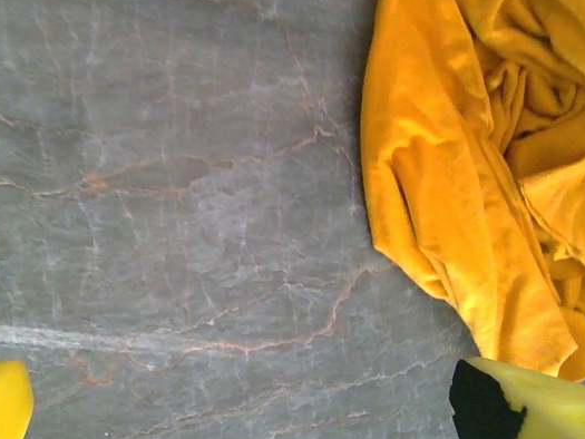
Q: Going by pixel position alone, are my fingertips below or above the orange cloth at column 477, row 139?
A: below
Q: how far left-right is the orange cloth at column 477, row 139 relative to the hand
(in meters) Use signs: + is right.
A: +0.142
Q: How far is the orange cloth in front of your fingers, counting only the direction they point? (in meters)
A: 0.188
